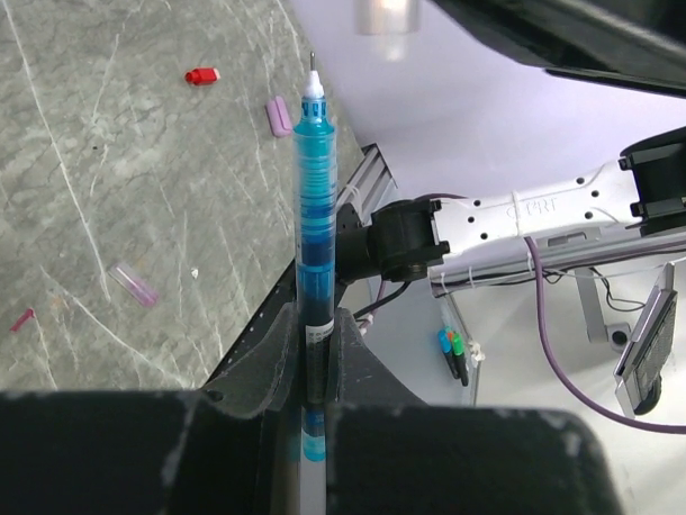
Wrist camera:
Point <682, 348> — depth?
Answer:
92.0 centimetres
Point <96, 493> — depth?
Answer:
3.1 centimetres
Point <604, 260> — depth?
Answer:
72.6 centimetres
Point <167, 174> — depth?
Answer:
37.6 centimetres
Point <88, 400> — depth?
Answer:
3.7 centimetres
